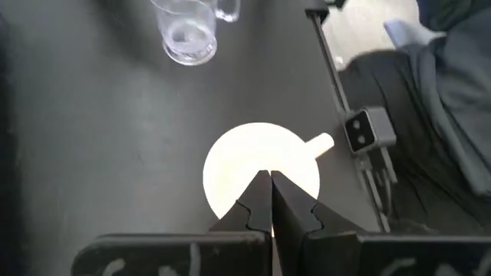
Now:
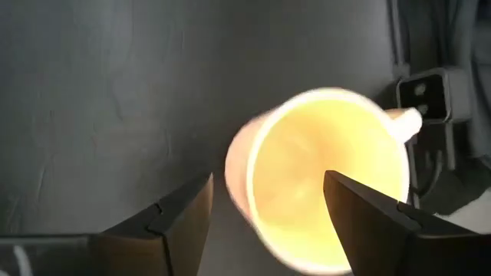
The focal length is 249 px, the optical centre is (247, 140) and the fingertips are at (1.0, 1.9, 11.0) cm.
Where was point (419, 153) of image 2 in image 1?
[374, 175]
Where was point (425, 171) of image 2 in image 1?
[380, 188]
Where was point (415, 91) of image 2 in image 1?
[354, 126]
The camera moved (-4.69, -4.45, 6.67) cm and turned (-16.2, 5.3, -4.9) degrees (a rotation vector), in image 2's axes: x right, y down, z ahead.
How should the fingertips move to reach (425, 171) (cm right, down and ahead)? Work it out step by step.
In image 1: (380, 188)
Lens distortion: small
With the camera's turn undone = (380, 188) rotated by (16.2, -5.3, 4.9) degrees = (348, 126)
Parallax in x = 348 - 425 = -77 px
Pixels from centre = 348 - 247 = 101 px
Depth = (focal length * move right - pixels from centre * move ahead) / parallax = (249 * (-4.69) - 101 * 6.67) / (-77) = (-1167.81 - 673.67) / (-77) = -1841.48 / (-77) = 23.9 cm
Right of the camera ~ 17.3 cm
Down from the camera ~ 3.0 cm
From the fingertips = (right, down, depth) - fingertips = (17.3, 3.0, 23.9) - (1.0, 1.9, 11.0) = (16.3, 1.1, 12.9) cm
Would closing now pinch that exact spot? no
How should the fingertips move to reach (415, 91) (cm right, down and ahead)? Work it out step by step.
In image 1: (354, 126)
Lens distortion: small
With the camera's turn undone = (354, 126) rotated by (16.2, -5.3, 4.9) degrees = (336, 63)
Parallax in x = 336 - 415 = -79 px
Pixels from centre = 336 - 247 = 89 px
Depth = (focal length * move right - pixels from centre * move ahead) / parallax = (249 * (-4.69) - 89 * 6.67) / (-79) = (-1167.81 - 593.63) / (-79) = -1761.44 / (-79) = 22.3 cm
Right of the camera ~ 15.2 cm
Down from the camera ~ -4.4 cm
From the fingertips = (right, down, depth) - fingertips = (15.2, -4.4, 22.3) - (1.0, 1.9, 11.0) = (14.2, -6.3, 11.3) cm
Would closing now pinch that exact spot? no
